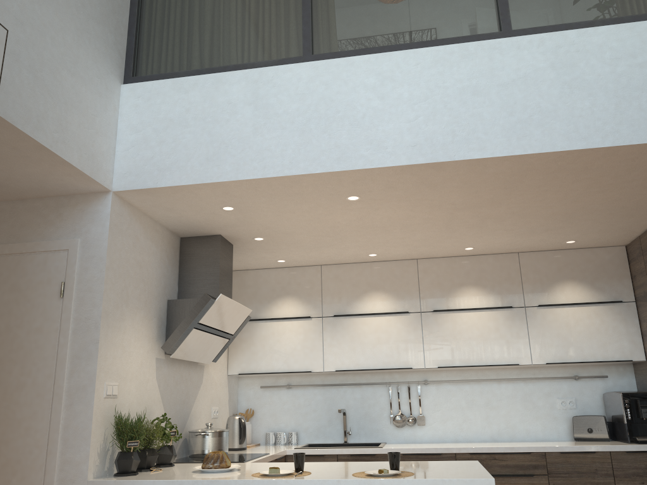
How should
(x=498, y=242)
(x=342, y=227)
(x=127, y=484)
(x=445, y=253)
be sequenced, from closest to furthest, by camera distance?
(x=127, y=484)
(x=342, y=227)
(x=498, y=242)
(x=445, y=253)

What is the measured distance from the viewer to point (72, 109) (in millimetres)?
2907

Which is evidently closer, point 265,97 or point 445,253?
point 265,97

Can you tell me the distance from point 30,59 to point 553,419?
455 cm

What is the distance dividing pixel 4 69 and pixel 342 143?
1.63 m

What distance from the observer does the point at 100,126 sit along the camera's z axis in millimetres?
3169

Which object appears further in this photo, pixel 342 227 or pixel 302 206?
pixel 342 227

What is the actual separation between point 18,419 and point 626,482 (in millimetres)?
3983

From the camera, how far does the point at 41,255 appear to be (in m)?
3.20

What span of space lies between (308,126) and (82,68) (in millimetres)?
1255

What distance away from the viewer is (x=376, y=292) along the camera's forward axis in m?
4.93

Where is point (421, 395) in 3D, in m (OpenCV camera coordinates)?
(0.86, 1.34, 4.94)

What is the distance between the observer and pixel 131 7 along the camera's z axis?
142 inches

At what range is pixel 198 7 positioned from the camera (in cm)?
355

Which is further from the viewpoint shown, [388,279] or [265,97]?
[388,279]

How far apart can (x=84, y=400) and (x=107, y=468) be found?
1.32 feet

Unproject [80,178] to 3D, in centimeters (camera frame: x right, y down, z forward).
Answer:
(-132, -35, 305)

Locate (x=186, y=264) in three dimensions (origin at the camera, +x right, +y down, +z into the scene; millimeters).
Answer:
(-997, 159, 4084)

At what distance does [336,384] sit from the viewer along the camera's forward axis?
5039 millimetres

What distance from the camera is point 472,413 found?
4.83 meters

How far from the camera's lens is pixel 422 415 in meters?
4.88

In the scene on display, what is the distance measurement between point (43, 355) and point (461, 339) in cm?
316

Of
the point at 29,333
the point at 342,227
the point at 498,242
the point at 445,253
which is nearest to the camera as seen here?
the point at 29,333
